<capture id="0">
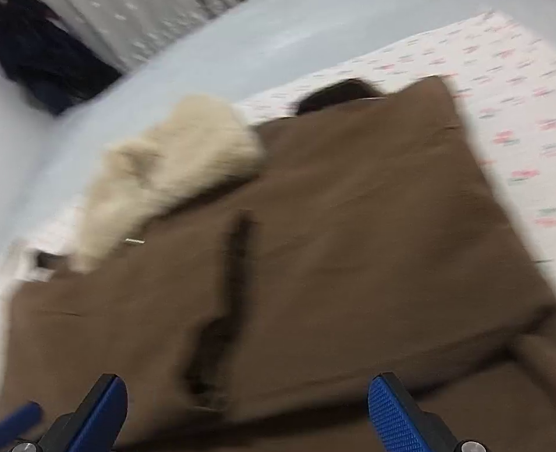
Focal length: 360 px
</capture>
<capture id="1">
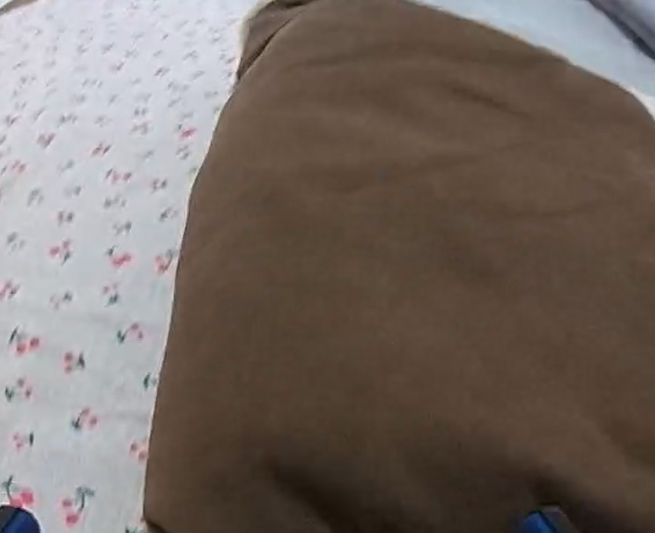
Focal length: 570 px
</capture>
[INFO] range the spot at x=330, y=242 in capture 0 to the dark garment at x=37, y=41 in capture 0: 215 centimetres
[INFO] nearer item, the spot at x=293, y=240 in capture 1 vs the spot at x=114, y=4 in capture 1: the spot at x=293, y=240 in capture 1
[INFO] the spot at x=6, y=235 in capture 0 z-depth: 84 centimetres
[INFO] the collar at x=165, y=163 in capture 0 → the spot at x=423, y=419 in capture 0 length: 34 centimetres
